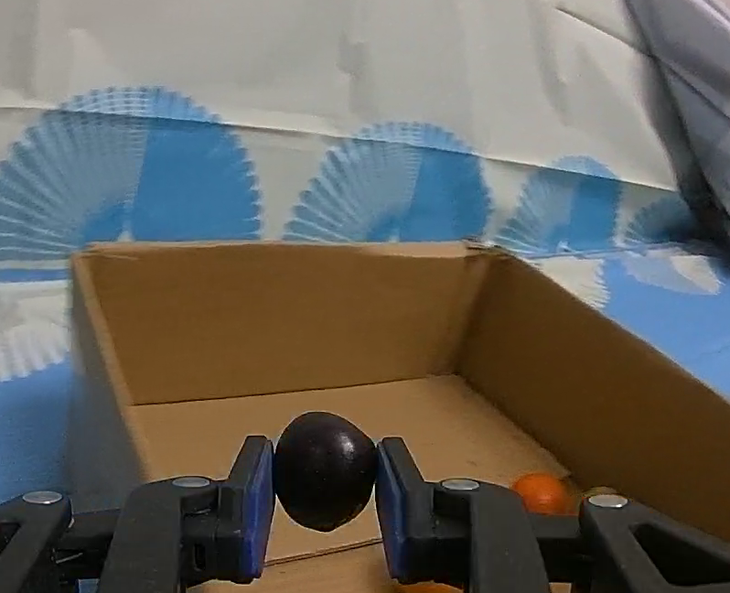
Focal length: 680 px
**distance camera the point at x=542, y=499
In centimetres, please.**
I'd estimate 33 centimeters.

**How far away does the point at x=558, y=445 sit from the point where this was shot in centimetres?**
It's roughly 41 centimeters from the lens.

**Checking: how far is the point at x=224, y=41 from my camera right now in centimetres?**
Its depth is about 57 centimeters.

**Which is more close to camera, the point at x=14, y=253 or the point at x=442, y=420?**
That would be the point at x=442, y=420.

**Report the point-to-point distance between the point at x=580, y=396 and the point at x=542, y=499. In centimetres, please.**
They're about 9 centimeters apart.

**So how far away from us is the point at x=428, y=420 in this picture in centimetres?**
44 centimeters.

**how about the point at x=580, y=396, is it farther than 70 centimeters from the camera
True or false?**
false

